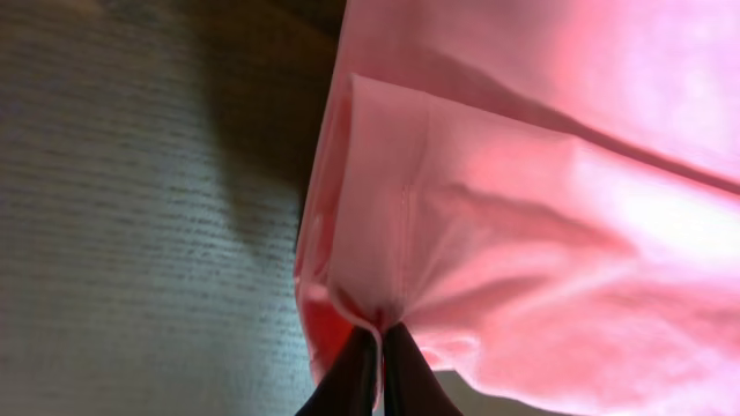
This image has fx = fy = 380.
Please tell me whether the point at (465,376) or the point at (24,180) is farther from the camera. The point at (465,376).
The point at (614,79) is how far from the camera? 0.106 metres.
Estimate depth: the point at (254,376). 0.132 metres.
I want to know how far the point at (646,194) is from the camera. 0.120 metres.
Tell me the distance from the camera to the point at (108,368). 0.122 metres.
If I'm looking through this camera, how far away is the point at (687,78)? 0.109 metres.
